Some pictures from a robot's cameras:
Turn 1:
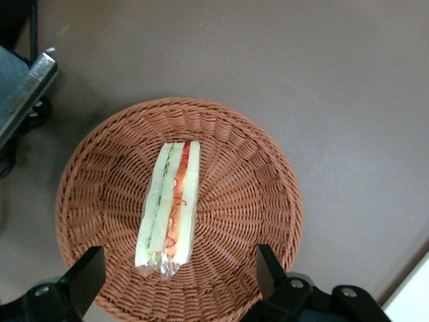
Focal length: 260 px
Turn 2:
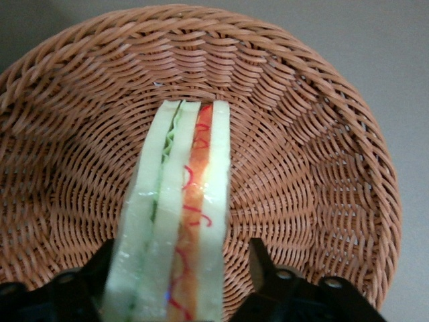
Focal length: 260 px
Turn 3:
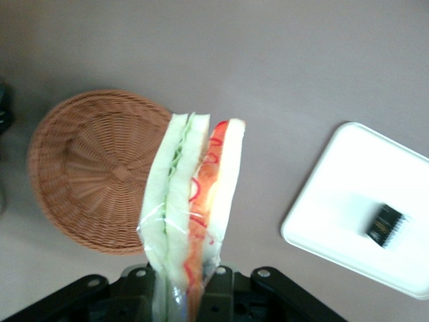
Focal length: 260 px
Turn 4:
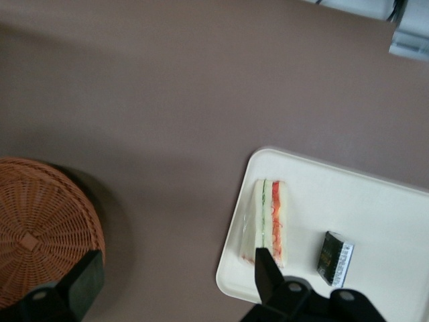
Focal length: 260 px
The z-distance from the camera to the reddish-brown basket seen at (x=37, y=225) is 442 millimeters.
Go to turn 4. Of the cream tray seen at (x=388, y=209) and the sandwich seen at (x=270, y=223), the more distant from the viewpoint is the cream tray.
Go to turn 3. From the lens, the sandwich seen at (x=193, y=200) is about 128 millimeters away.
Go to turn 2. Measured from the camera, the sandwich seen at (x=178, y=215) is 122 millimeters away.
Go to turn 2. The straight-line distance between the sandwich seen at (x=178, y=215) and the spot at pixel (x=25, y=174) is 133 millimeters.
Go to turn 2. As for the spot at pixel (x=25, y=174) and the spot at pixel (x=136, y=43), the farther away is the spot at pixel (x=25, y=174).
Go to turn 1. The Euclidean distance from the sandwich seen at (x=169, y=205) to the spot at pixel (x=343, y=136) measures 254 millimeters.
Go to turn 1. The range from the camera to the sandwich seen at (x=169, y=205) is 263 millimeters.
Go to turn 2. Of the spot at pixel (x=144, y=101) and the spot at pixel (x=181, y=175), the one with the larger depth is the spot at pixel (x=144, y=101).
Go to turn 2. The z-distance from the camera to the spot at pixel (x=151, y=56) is 167 millimeters.
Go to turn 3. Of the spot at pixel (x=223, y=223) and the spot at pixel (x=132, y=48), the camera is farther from the spot at pixel (x=132, y=48).
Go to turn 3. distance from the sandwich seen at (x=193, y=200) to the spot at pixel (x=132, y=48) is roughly 403 millimeters
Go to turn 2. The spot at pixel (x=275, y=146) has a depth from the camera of 200 millimeters.
